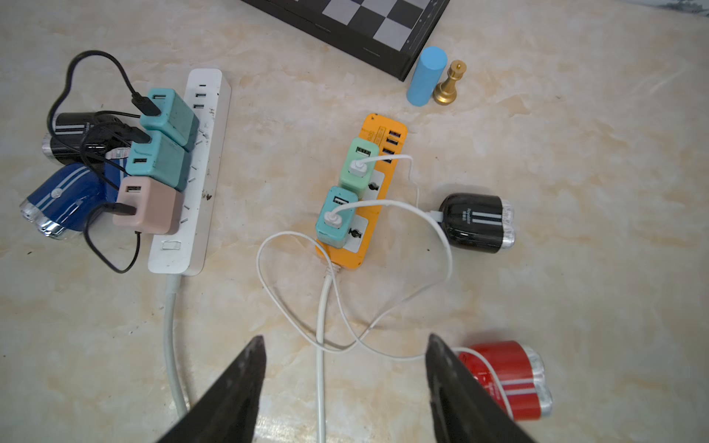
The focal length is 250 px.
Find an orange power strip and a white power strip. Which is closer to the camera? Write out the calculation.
Orange power strip: at (382, 131), depth ≈ 27.8 cm
White power strip: at (178, 251), depth ≈ 24.1 cm
Depths: 24.1 < 27.8
Closer to the camera: white power strip
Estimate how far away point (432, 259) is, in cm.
27.0
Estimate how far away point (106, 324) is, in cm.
24.6
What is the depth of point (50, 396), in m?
0.229
